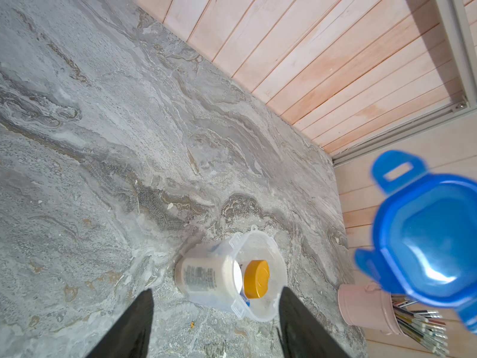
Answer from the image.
Input: right shift needed to reach the lid at pixel x=257, y=272?
[A] Yes
[B] No
Output: [A]
Input: Tool tip moves 30mm along its heading. Still short of the lid at pixel x=257, y=272 afterwards?
[A] No
[B] Yes
Output: [B]
